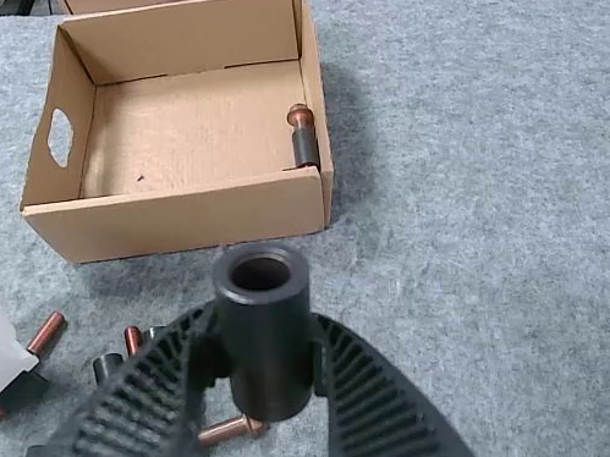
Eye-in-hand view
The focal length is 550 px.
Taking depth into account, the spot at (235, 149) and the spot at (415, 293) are 18 cm apart.
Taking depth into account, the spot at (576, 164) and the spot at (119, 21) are 35 cm apart.
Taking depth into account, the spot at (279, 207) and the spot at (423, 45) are 22 cm apart.
